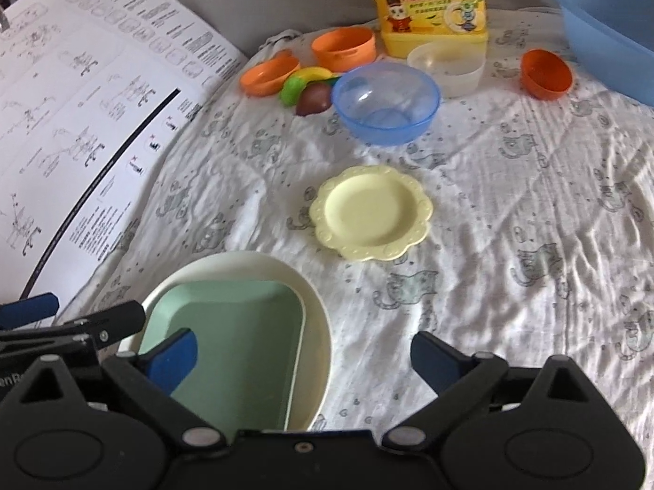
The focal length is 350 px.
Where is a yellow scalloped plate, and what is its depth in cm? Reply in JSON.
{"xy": [372, 213], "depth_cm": 28.8}
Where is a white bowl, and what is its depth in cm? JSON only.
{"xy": [450, 67], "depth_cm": 37.0}
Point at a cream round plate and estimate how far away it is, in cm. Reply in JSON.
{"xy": [318, 316], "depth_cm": 23.2}
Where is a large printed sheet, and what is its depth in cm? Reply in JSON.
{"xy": [31, 142], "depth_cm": 37.9}
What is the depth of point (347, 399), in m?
0.21
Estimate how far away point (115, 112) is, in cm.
46.1
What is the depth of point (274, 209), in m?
0.33
